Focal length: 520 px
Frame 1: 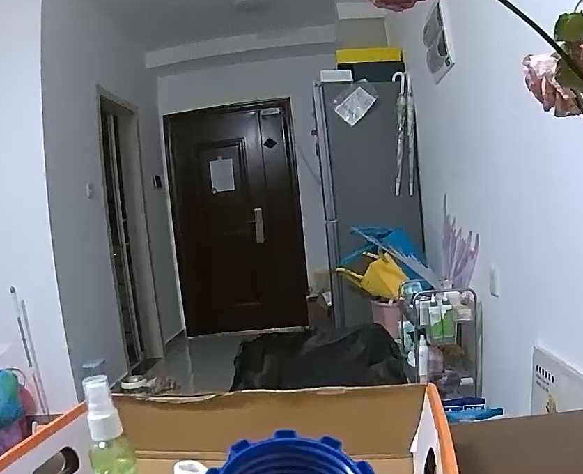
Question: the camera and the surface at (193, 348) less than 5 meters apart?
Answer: yep

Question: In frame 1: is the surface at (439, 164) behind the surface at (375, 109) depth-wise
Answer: nope

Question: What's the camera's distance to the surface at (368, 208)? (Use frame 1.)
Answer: 2.96 meters

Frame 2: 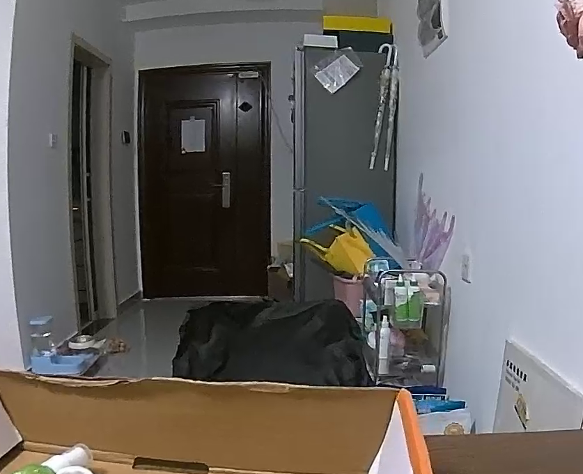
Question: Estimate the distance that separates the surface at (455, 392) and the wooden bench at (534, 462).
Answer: 1.40 meters

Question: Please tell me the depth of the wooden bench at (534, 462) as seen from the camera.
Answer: 0.34 meters

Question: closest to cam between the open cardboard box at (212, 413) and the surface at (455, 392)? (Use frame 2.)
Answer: the open cardboard box at (212, 413)

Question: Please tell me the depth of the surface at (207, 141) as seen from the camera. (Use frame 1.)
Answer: 4.73 meters

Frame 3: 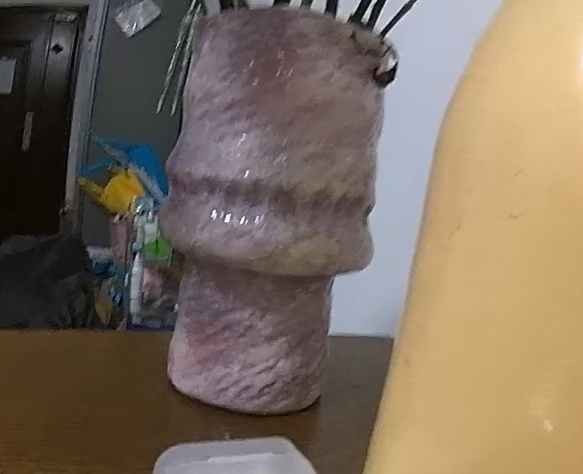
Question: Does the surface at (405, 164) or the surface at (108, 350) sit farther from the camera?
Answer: the surface at (405, 164)

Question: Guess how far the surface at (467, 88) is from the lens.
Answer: 0.17 meters

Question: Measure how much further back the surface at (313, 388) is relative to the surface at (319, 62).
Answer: 0.06 meters

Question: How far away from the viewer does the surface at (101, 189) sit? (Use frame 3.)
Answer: 2.43 meters

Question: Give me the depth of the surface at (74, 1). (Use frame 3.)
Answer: 3.91 meters

